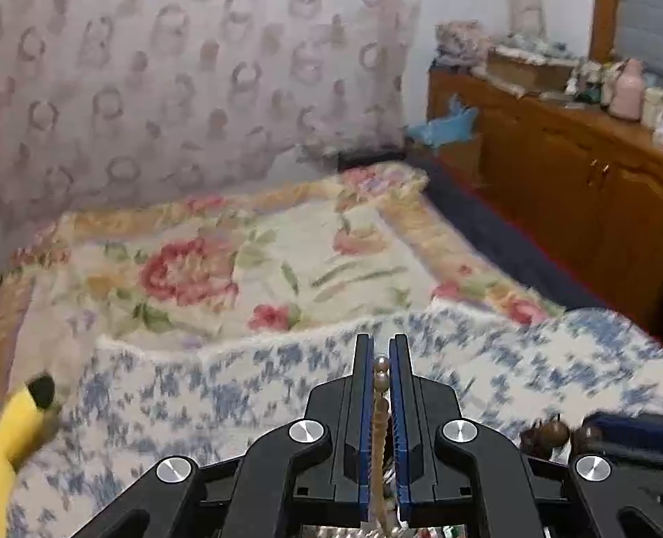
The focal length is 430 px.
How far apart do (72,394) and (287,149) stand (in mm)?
1666

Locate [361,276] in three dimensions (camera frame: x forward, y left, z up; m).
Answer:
(0.992, -0.069, -0.019)

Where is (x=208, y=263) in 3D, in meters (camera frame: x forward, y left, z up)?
(1.061, 0.314, 0.011)

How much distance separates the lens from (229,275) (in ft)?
3.335

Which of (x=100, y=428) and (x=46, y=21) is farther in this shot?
(x=46, y=21)

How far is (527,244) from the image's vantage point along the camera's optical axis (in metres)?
1.054

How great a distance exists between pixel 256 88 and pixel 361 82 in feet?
1.706

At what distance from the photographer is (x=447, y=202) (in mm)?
1257

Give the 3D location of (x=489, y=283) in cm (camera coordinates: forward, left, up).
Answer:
(92.6, -35.7, -3.5)

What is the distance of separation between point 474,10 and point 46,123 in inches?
88.38

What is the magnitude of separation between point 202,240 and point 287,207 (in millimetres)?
282

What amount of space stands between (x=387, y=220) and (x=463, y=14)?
5.066ft

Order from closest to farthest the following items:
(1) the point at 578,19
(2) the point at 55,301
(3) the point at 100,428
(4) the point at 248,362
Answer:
(3) the point at 100,428 < (4) the point at 248,362 < (2) the point at 55,301 < (1) the point at 578,19

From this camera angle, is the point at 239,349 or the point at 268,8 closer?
the point at 239,349

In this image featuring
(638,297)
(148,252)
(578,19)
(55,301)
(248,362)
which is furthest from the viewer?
(578,19)

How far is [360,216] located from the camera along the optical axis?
3.966 feet

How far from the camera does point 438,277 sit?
3.170 ft

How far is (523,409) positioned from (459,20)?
2.229 metres

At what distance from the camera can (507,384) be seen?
37.6 centimetres

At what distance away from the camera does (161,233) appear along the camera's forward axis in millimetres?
1176

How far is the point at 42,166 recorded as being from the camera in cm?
161.6

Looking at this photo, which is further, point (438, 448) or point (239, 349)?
point (239, 349)

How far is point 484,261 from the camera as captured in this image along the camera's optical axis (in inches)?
39.76
